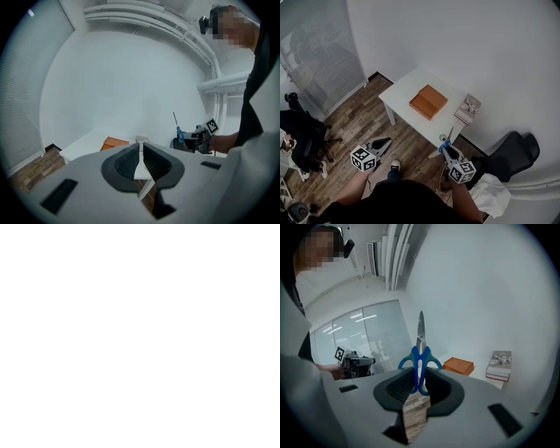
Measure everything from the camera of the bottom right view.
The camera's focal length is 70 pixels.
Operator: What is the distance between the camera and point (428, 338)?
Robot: 4.5 feet
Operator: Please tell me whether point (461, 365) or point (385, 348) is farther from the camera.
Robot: point (385, 348)
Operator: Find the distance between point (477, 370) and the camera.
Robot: 1.3 feet
